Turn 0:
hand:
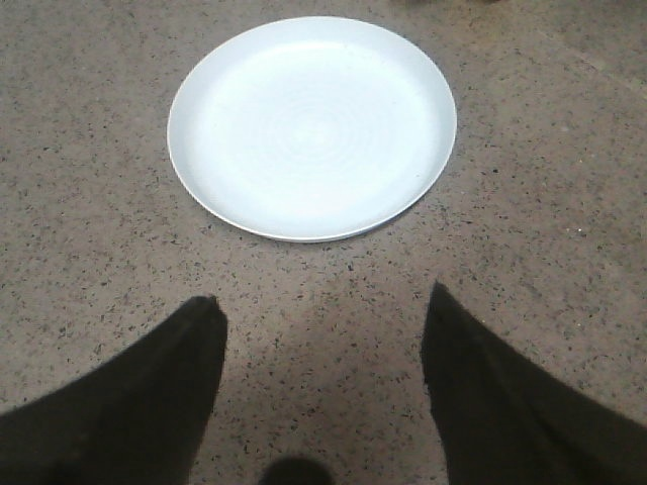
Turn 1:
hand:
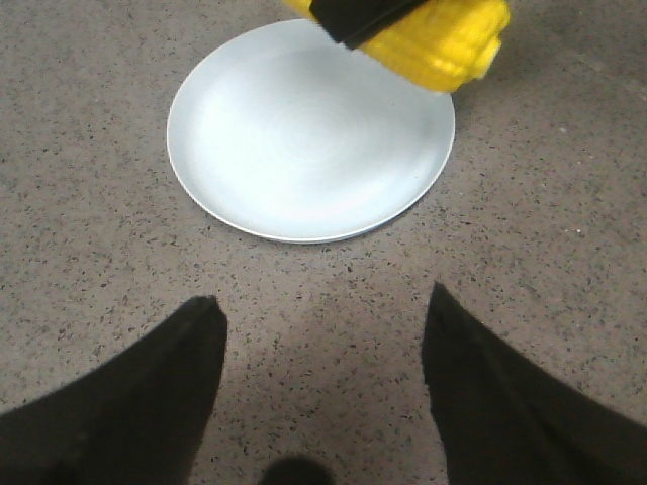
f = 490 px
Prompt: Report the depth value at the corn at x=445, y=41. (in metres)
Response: roughly 0.214 metres

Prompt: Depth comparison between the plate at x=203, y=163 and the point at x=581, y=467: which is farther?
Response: the plate at x=203, y=163

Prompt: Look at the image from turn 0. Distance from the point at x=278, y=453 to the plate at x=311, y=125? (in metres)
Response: roughly 0.201 metres

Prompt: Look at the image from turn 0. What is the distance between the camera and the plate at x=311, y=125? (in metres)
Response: roughly 0.336 metres

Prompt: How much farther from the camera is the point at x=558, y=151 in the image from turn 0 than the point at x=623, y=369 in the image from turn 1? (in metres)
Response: 0.068 metres

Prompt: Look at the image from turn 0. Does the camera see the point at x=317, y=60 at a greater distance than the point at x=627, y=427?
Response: yes

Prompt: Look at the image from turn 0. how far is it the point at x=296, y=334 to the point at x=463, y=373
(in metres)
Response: roughly 0.177 metres

